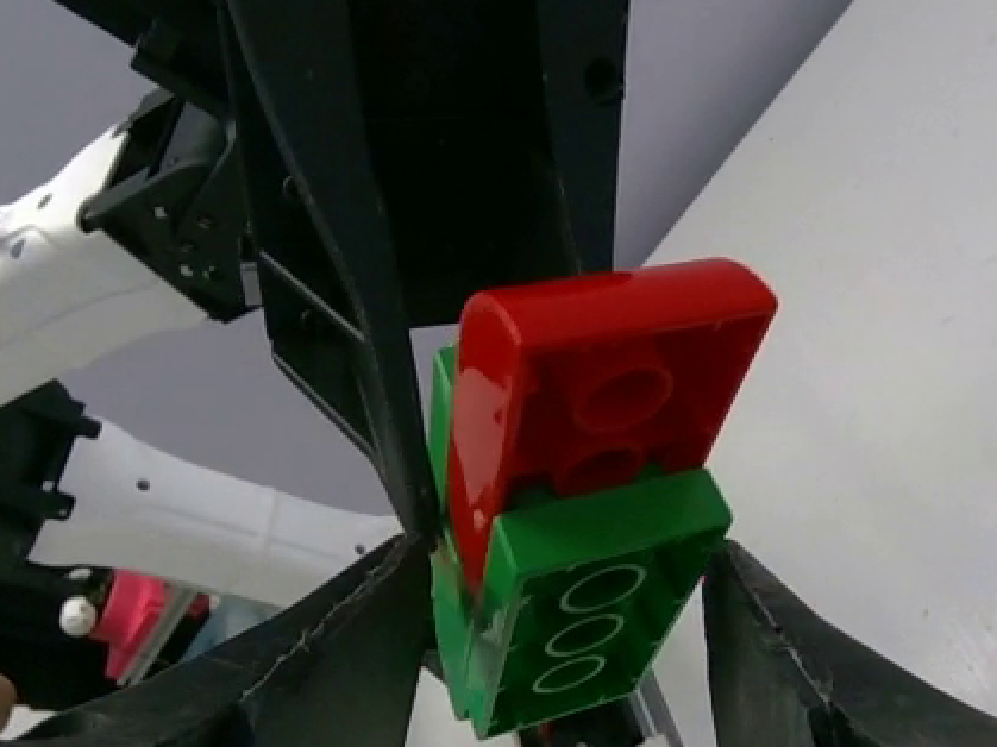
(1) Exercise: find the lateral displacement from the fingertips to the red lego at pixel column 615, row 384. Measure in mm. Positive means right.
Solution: +8
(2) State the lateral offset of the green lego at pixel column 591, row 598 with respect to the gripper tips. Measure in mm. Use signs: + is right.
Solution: +5
